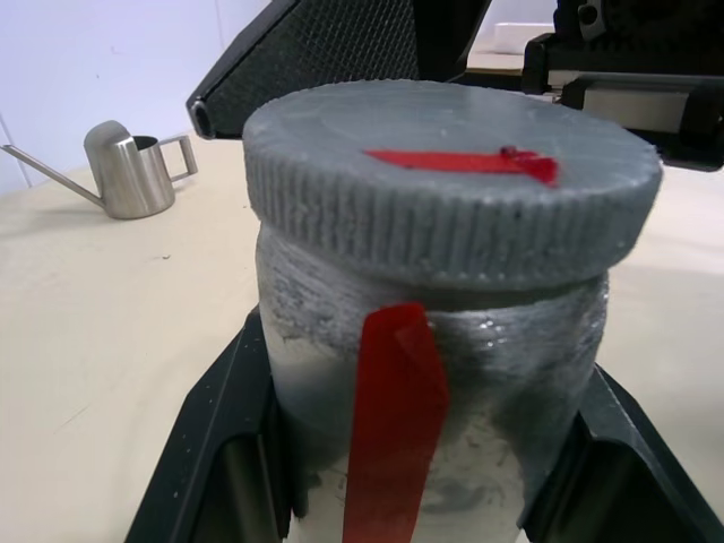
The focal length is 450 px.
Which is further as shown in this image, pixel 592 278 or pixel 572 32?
pixel 572 32

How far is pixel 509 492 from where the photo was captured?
0.061 metres

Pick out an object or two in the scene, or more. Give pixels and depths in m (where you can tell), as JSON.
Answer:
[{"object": "jar", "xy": [509, 372], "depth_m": 0.054}, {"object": "grey ribbed lid", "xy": [451, 188]}]

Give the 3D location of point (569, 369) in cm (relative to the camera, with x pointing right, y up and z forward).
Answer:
(2.6, -1.2, 5.6)

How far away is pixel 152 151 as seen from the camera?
40.7 cm

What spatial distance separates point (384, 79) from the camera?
0.262 feet

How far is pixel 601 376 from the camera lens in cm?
6.8

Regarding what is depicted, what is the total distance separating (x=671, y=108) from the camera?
9.1 centimetres

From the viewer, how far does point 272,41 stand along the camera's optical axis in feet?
0.249

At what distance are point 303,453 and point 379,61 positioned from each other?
66mm

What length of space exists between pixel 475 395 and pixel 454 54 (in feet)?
0.227

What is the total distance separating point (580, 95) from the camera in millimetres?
101

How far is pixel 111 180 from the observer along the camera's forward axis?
401 mm

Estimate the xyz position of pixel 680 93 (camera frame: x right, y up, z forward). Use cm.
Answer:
(6.4, 3.7, 8.9)

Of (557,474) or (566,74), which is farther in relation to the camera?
(566,74)

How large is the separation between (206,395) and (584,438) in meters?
0.053

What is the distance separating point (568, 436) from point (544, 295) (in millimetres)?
23
